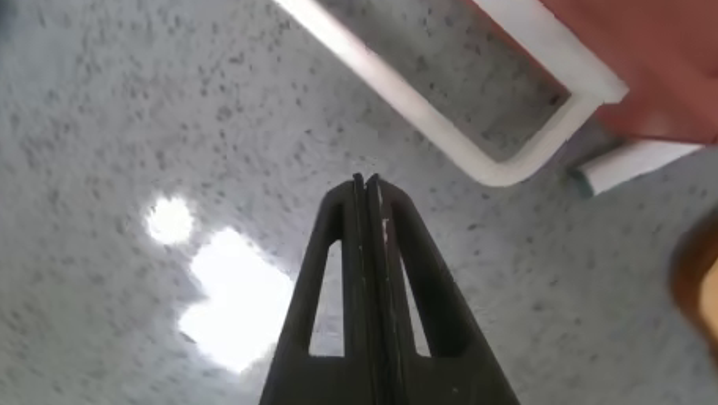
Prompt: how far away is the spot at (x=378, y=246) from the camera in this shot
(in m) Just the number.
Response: 0.102

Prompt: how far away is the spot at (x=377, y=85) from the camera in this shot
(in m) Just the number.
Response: 0.186

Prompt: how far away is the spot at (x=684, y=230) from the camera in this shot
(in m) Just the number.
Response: 0.243

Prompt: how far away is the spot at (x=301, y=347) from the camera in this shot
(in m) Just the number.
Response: 0.082

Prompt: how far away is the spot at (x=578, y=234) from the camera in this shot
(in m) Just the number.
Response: 0.242

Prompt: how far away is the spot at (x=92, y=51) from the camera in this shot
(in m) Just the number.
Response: 0.222

